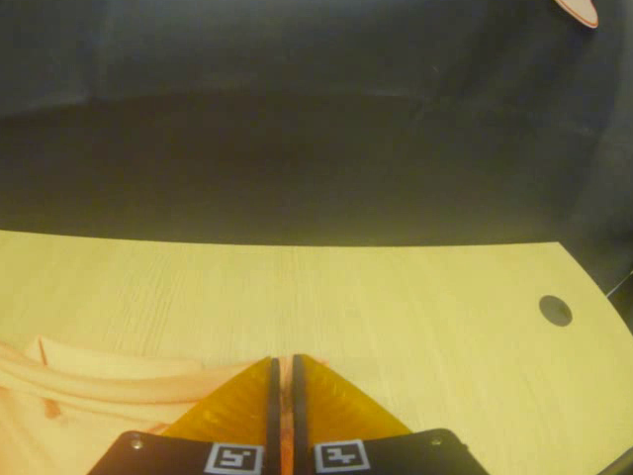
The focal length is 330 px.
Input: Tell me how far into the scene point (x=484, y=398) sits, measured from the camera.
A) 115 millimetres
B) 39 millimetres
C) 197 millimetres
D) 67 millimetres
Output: C
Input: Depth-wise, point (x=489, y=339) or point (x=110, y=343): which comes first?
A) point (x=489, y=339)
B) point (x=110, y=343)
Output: B
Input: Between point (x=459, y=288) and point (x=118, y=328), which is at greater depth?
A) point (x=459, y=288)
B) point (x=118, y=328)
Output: A
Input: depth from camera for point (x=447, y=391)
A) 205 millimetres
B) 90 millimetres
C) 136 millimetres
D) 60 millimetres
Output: A
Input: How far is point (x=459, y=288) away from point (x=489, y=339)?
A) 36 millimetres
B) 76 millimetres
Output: B
